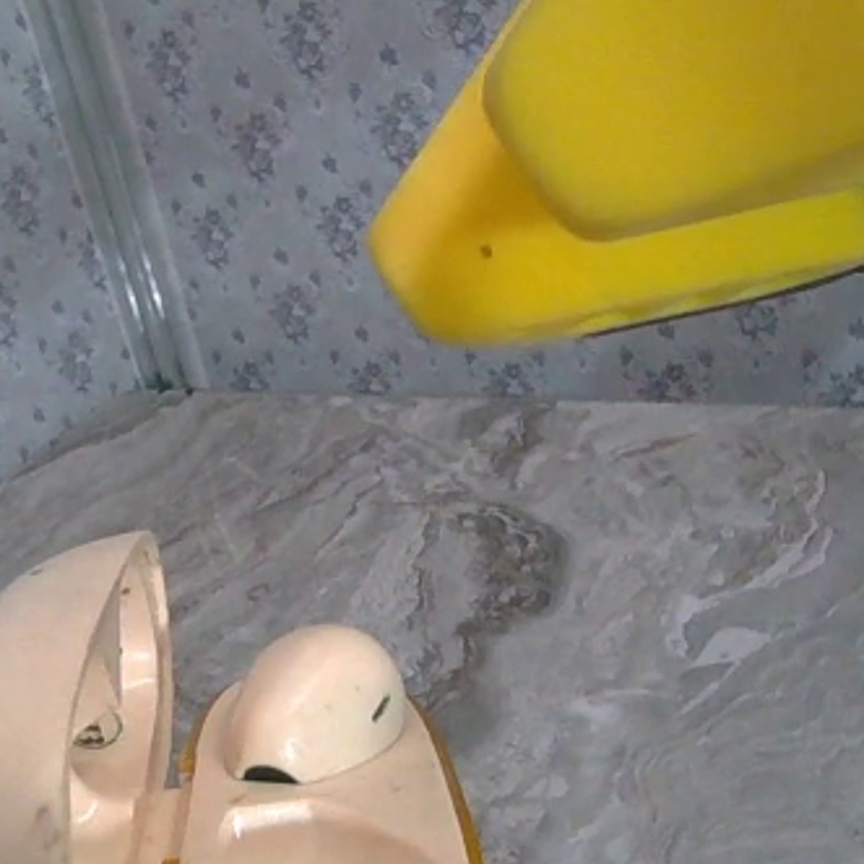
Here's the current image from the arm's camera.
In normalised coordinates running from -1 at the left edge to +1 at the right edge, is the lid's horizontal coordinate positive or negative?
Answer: negative
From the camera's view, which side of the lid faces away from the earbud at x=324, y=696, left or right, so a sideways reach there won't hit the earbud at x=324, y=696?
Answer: left
